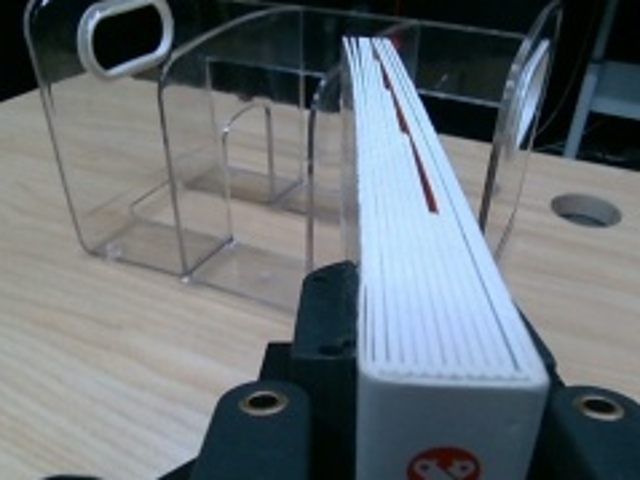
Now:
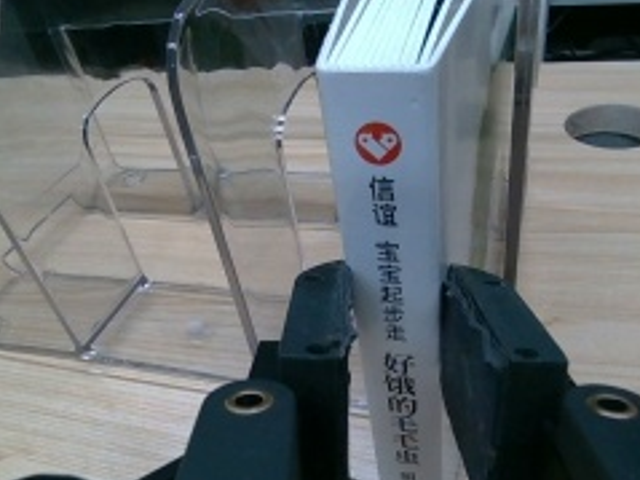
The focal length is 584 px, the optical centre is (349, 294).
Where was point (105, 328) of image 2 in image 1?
[201, 265]
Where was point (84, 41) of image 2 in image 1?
[231, 72]
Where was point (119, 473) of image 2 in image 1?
[202, 350]
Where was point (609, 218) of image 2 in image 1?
[562, 268]
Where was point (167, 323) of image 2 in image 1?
[242, 271]
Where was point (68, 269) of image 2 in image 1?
[192, 217]
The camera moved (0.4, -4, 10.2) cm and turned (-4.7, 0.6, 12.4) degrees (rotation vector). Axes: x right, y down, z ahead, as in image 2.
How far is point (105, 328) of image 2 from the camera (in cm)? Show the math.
Match in image 1: (201, 265)
Lens distortion: small
Corrected for the turn = (201, 265) rotated by (4.7, -0.6, -12.4) degrees = (186, 250)
Shift in x = 186 - 105 = 81 px
Pixels from centre = 186 - 349 = -163 px
Depth = (focal length * move right - pixels from centre * move ahead) / shift = (584 * 0.4 - (-163) * 10.2) / 81 = (233.6 - (-1662.6)) / 81 = 1896.2 / 81 = 23.4 cm
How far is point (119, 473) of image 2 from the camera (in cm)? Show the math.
Match in image 1: (202, 350)
Lens distortion: small
Corrected for the turn = (202, 350) rotated by (4.7, -0.6, -12.4) degrees = (207, 333)
Shift in y = 333 - 473 = -140 px
Pixels from centre = 333 - 294 = 39 px
Depth = (focal length * move down - pixels from centre * move ahead) / shift = (584 * (-4) - 39 * 10.2) / (-140) = (-2336 - 397.8) / (-140) = -2733.8 / (-140) = 19.5 cm
